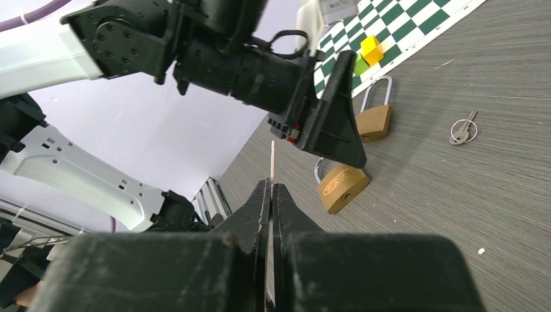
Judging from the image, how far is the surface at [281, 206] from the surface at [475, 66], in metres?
Looks like 0.33 m.
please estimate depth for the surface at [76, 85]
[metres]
Depth: 0.62 m.
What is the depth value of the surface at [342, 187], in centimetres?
Roughly 35 cm from the viewpoint.
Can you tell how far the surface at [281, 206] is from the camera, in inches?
Maybe 4 in.
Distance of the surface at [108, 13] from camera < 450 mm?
yep
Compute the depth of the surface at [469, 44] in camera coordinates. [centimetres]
It's about 34 cm away.
